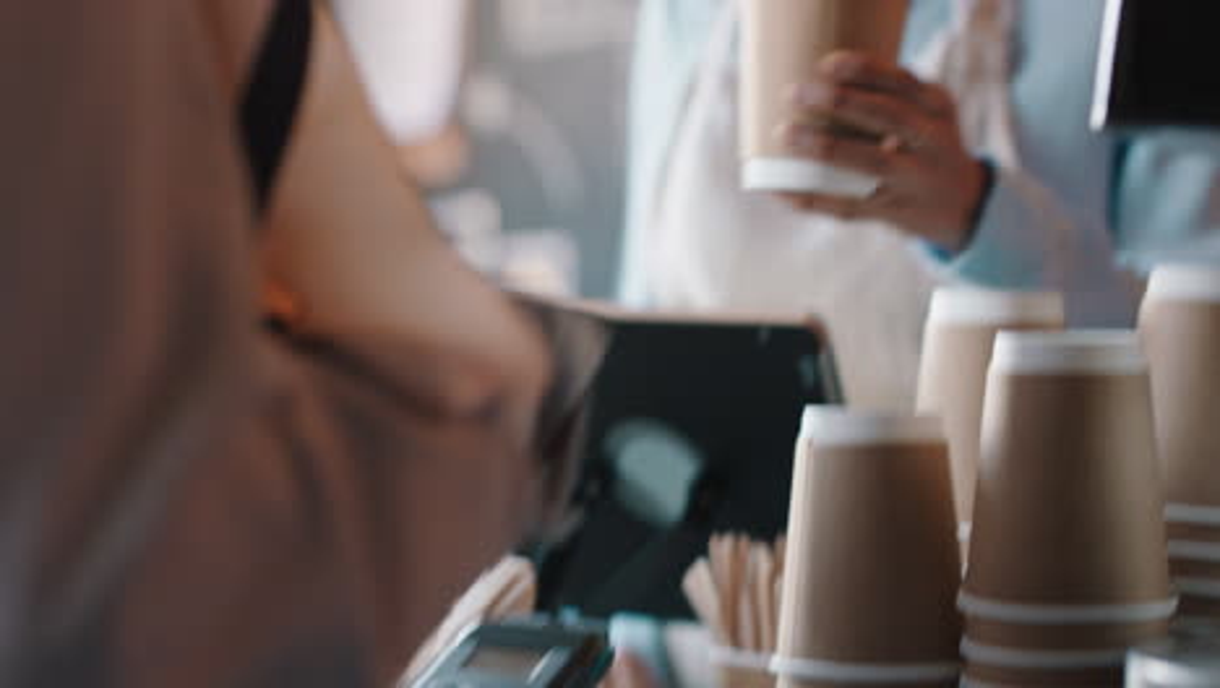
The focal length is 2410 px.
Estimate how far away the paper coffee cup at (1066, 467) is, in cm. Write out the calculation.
Edges: (1066, 330), (1068, 606)
Physical size ≈ 11.9 cm
Size in the image = √((1068 − 1066)² + (606 − 330)²) = 276 px
Distance from the camera = focal length × physical size ÷ size in the image = 2410 × 11.9 ÷ 276 = 103.9 cm
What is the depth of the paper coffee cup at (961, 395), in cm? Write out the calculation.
Edges: (1063, 303), (960, 538)
Physical size ≈ 12.8 cm
Size in the image = √((1063 − 960)² + (538 − 303)²) = 257 px
Distance from the camera = focal length × physical size ÷ size in the image = 2410 × 12.8 ÷ 257 = 120.0 cm
